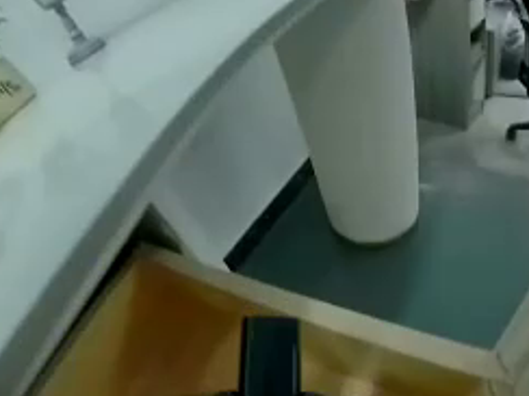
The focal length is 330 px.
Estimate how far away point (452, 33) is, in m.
1.24
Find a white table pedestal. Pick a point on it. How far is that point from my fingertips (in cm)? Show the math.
Where the fingertips would meet: pixel (248, 390), depth ≈ 10.7 cm
White table pedestal: pixel (363, 115), depth ≈ 62.9 cm
Forward = object depth - fingertip depth = 62.9 - 10.7 = 52.2 cm
Right of the fingertips ≈ 20.0 cm
Down from the fingertips ≈ -30.1 cm
Distance = sqrt(forward^2 + right^2 + down^2) = sqrt(52.2^2 + 20.0^2 + (-30.1)^2) = 63.5 cm
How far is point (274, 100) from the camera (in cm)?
92.9
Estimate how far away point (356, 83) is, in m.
0.58
